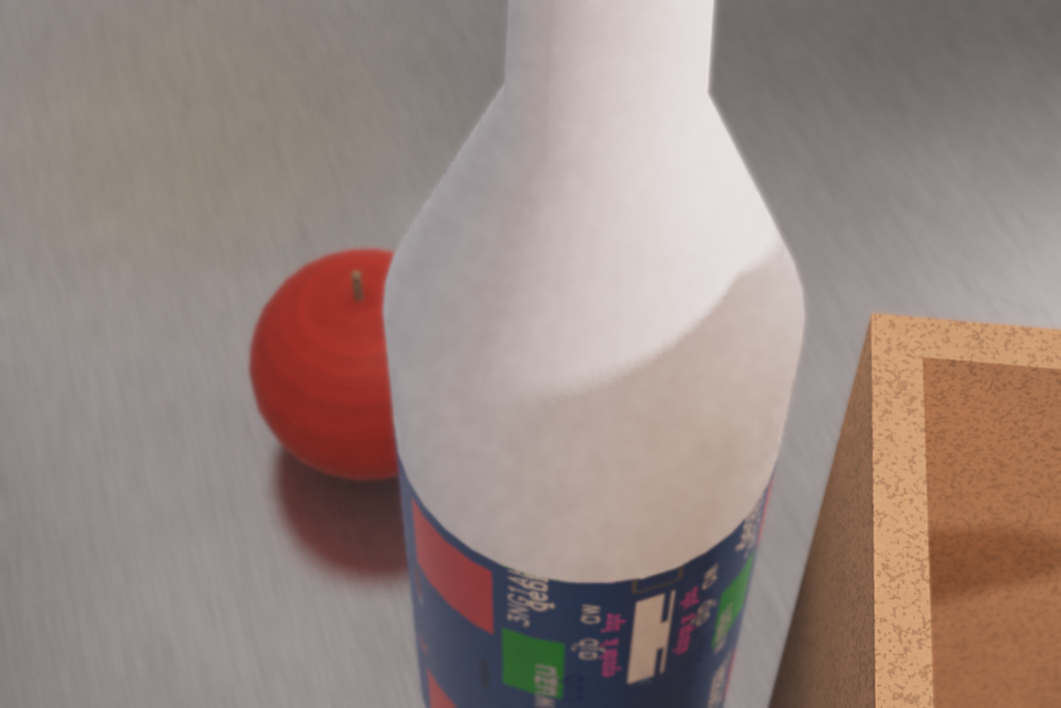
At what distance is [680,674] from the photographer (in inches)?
14.58

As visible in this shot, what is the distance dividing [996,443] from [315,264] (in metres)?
0.25

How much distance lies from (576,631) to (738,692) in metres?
0.15

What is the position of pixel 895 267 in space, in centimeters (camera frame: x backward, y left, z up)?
(-56.5, -11.6, 2.8)

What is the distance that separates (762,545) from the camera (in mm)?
504

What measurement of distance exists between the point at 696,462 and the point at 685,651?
0.07m

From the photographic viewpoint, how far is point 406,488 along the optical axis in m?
0.34

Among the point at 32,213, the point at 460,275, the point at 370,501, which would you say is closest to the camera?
the point at 460,275

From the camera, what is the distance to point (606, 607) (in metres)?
0.33

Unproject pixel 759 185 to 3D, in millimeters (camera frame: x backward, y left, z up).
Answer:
(-585, -76, 56)

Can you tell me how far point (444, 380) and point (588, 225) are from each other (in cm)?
4.3

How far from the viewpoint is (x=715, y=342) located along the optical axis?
0.29 metres

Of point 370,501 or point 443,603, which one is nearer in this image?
point 443,603

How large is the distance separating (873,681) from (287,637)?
0.894 feet

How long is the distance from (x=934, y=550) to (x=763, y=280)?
60 millimetres

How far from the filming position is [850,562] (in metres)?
0.27

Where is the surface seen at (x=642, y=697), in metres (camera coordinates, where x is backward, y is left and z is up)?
(-0.371, -0.023, -0.072)

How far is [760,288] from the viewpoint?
0.30 metres

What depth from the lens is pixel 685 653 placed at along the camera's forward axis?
1.191ft

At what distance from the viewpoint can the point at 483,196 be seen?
28.3cm

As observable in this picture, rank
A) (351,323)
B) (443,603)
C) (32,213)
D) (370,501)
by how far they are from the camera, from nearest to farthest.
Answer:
(443,603), (351,323), (370,501), (32,213)

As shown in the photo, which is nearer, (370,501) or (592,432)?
(592,432)
